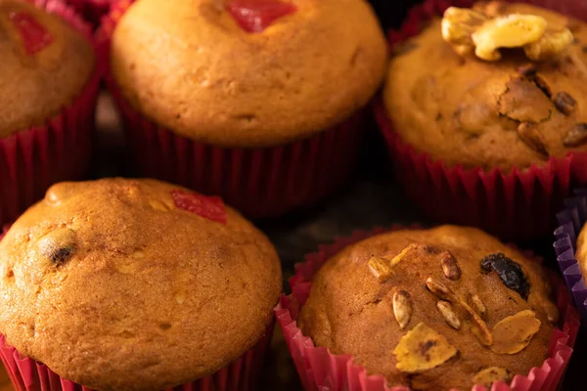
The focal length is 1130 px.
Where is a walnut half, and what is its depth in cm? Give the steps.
Position in the image: (503, 34)
Edges: (442, 27), (571, 42)
Span in pixels = sqrt((571 - 442)**2 + (42 - 27)**2) = 130 px
Actual span ~ 3.0 cm
Distance from the camera = focal length * actual span / span in pixels = 1130 * 3.0 / 130 = 26.1 cm
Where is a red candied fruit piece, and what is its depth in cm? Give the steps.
Position in the image: (201, 205)
Edges: (171, 195), (225, 214)
Span in pixels = sqrt((225 - 171)**2 + (214 - 195)**2) = 57 px
Actual span ~ 1.3 cm
Distance from the camera = focal length * actual span / span in pixels = 1130 * 1.3 / 57 = 25.8 cm
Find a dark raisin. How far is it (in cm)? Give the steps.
Position in the image: (508, 273)
Edges: (487, 255), (529, 291)
Span in pixels = sqrt((529 - 487)**2 + (291 - 255)**2) = 55 px
Actual span ~ 1.1 cm
Distance from the camera = focal length * actual span / span in pixels = 1130 * 1.1 / 55 = 22.6 cm
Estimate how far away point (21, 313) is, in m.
0.22
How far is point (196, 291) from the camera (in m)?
0.23
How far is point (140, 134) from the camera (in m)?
0.28
